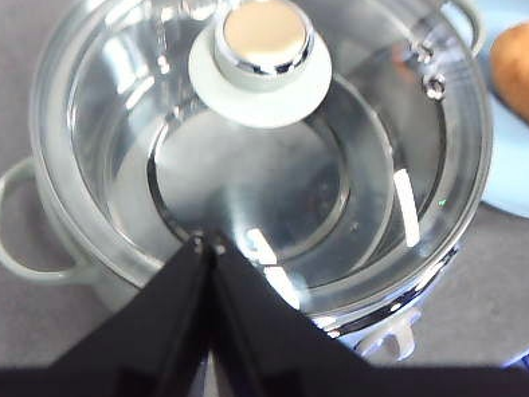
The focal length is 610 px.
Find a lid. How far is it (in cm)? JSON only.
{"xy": [343, 196], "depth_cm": 38.2}
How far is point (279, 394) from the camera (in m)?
0.06
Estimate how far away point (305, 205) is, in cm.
38.5
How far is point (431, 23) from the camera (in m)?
0.35
